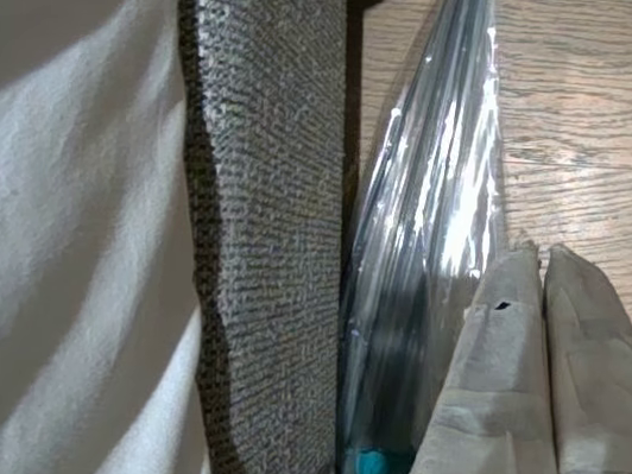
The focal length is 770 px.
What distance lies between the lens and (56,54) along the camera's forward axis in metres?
0.177

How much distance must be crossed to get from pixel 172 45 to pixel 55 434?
119 millimetres

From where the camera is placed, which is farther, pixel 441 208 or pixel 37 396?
pixel 441 208

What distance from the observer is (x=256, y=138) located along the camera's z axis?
28.8 centimetres

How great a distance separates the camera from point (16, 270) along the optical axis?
0.513ft

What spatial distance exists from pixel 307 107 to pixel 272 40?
0.188 ft

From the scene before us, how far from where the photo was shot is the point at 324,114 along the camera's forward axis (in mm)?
400

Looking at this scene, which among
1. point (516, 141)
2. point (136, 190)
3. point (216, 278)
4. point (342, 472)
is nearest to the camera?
point (136, 190)

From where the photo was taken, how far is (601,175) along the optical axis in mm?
528

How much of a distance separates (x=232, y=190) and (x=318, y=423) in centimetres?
17.4

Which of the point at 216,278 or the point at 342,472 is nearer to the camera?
the point at 216,278

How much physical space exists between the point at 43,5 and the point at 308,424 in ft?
0.825

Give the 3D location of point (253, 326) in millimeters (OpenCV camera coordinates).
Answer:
(-22, 33, 291)

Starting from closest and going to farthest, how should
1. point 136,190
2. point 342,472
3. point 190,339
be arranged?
point 136,190 < point 190,339 < point 342,472

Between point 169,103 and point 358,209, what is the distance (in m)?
0.315

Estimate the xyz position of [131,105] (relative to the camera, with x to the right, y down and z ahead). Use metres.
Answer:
(-0.045, -0.033, 0.209)

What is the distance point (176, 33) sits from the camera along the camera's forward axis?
242 mm

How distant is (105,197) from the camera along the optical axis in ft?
0.621

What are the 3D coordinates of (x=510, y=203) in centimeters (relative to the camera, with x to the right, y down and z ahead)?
(13.9, -2.5, 54.3)

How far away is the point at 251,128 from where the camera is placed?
0.926 feet

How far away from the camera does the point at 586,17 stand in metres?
0.531

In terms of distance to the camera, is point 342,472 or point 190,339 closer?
point 190,339

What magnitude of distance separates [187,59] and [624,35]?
381 mm
